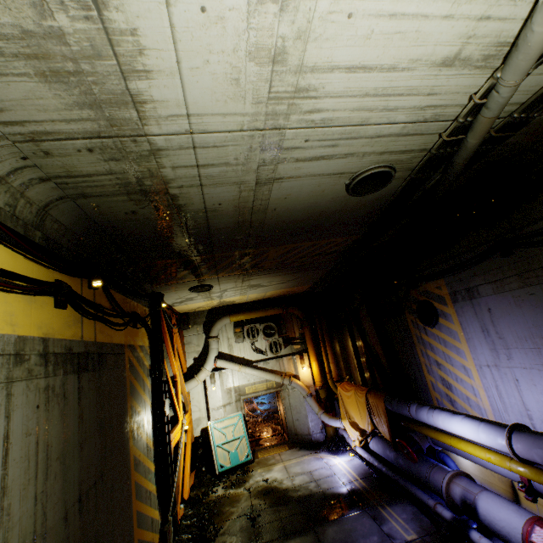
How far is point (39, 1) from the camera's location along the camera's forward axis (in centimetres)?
177

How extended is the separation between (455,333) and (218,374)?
9.99 metres

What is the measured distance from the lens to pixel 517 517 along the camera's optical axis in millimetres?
5164

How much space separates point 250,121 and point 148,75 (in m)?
1.08

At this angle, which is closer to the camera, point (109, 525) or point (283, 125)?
point (283, 125)

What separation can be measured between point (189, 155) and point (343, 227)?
4.35 metres

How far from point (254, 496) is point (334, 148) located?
10.9m

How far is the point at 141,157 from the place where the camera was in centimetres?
323

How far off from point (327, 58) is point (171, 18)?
53.3 inches

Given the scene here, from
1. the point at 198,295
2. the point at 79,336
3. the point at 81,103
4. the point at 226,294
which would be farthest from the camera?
the point at 226,294

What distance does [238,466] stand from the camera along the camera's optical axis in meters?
11.8

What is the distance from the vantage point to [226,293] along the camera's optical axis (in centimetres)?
1134

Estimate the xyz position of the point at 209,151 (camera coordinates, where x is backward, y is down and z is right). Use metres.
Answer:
(-3.34, -1.48, -0.77)

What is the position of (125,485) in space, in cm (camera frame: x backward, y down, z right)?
(-494, 390, -266)

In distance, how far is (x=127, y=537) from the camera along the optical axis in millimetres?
4746

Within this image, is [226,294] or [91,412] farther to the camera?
[226,294]

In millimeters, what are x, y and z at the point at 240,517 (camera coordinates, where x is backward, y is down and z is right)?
(-8203, 7421, -936)

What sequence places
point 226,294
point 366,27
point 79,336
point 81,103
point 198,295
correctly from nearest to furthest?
point 366,27, point 81,103, point 79,336, point 198,295, point 226,294

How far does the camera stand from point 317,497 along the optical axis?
8.42 metres

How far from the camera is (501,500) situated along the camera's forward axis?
5656 mm

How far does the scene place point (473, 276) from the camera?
6.55 m

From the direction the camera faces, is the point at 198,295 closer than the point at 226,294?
Yes

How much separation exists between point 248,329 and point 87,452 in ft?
32.7
